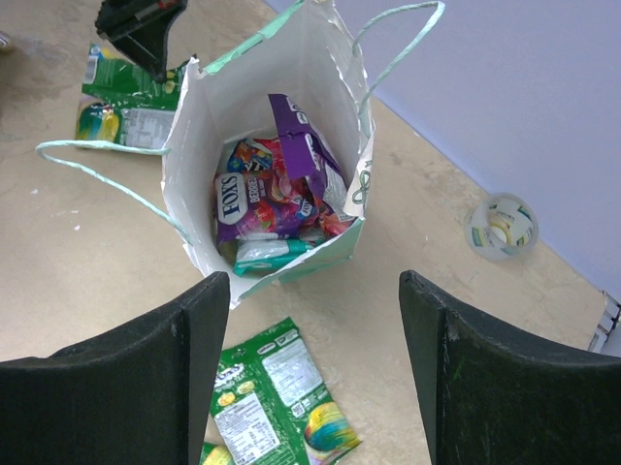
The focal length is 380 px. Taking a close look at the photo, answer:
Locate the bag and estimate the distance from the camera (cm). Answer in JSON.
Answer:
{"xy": [291, 78], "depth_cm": 40.5}

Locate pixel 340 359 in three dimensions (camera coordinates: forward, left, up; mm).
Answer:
(477, -29, -154)

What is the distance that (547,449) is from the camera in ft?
0.196

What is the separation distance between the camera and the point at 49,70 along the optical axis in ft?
1.736

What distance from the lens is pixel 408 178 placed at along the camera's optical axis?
0.597m

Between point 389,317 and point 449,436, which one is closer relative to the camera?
point 449,436

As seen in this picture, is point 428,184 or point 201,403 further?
point 428,184

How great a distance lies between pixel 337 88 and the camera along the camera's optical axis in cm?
36.4

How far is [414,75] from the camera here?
0.587 meters

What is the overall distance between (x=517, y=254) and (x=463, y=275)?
0.084m

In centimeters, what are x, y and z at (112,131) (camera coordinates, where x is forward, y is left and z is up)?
(49.3, 26.8, 13.9)

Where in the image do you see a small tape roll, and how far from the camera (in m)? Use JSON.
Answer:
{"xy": [501, 225], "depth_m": 0.586}

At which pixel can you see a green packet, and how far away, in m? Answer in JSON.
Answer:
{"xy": [282, 398], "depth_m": 0.419}

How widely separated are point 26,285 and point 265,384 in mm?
295

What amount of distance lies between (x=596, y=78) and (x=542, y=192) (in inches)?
7.14

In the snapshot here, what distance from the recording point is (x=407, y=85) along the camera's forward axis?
608mm

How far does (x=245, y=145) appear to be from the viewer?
50.6cm

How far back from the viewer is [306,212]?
1.411 feet

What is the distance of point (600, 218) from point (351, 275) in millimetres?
368

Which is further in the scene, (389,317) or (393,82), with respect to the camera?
(393,82)
